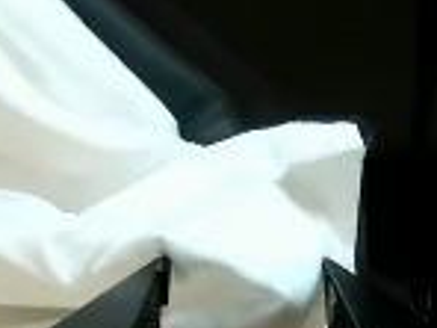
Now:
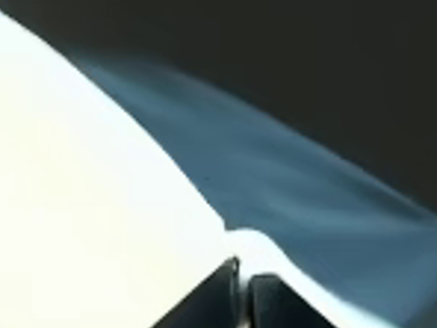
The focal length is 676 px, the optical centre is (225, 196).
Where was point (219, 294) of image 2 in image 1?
on the gripper
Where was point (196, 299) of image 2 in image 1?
on the gripper
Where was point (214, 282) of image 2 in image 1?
on the gripper
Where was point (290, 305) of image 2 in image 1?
on the gripper
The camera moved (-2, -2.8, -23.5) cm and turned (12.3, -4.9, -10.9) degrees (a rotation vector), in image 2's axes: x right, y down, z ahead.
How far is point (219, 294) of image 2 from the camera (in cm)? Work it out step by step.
Match in image 1: it moves with the camera, so can't triangulate
Depth ≈ 14.1 cm
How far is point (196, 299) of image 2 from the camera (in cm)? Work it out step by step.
Match in image 1: it moves with the camera, so can't triangulate
Depth ≈ 13.7 cm
